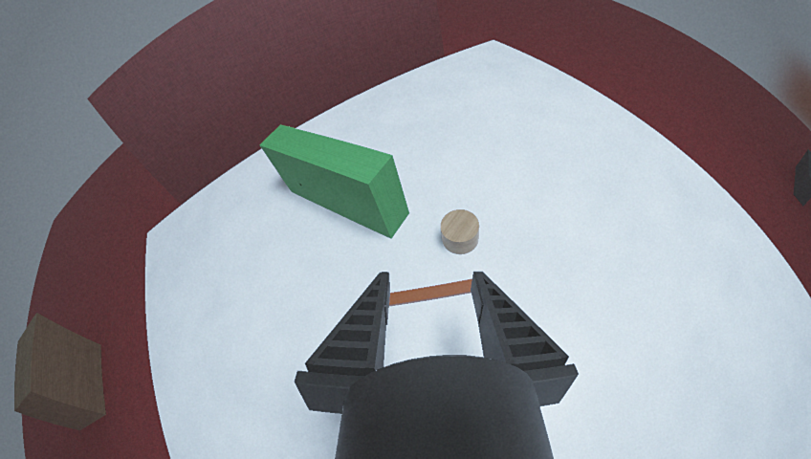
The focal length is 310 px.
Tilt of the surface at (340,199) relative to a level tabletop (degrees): 90°
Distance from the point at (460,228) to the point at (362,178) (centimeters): 8.9 cm
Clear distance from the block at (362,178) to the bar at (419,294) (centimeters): 5.4 cm
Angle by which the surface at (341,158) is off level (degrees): 0°
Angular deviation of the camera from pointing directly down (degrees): 35°
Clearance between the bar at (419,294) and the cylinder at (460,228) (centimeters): 2.5 cm
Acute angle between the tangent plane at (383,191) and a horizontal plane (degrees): 90°
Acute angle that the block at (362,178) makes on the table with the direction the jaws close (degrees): 32°
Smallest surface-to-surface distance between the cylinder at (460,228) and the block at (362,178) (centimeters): 4.0 cm
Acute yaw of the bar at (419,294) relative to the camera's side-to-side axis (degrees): 6°
